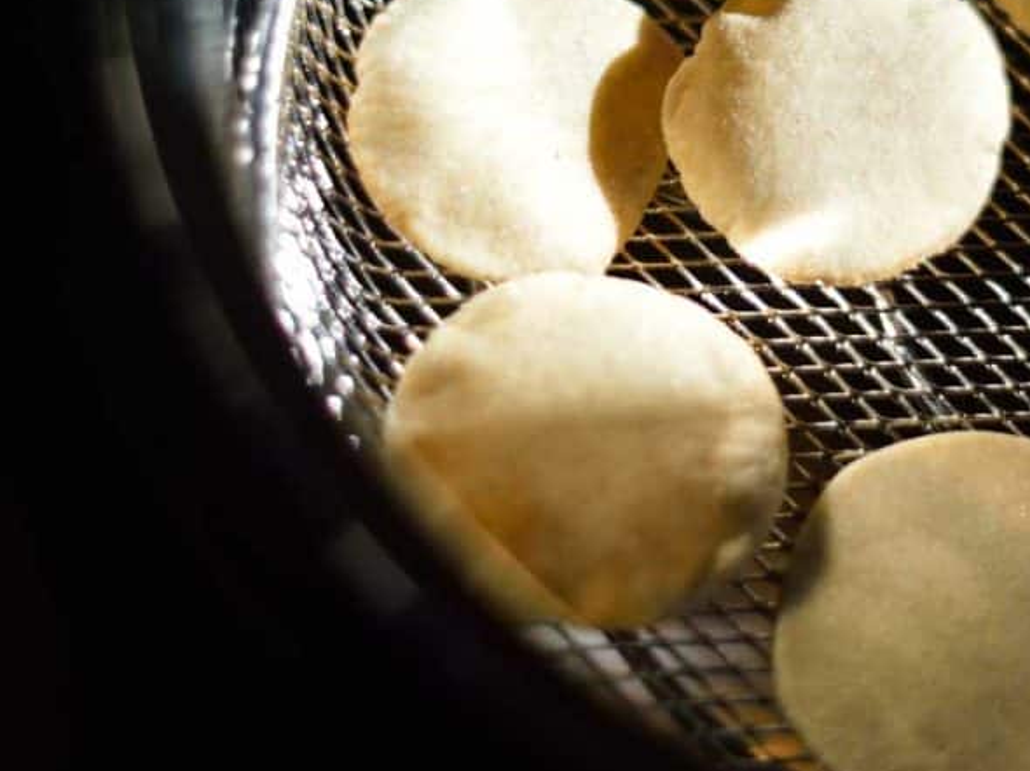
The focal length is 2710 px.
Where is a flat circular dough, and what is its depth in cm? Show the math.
Location: (592, 445)
Edge pixels: (398, 384), (774, 508)
Span in pixels = √((774 − 398)² + (508 − 384)²) = 396 px
True span ≈ 4.9 cm
Distance from the camera = focal length × true span ÷ span in pixels = 2710 × 4.9 ÷ 396 = 33.5 cm
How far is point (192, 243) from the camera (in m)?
0.290
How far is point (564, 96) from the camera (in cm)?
36.8
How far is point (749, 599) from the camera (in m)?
0.342
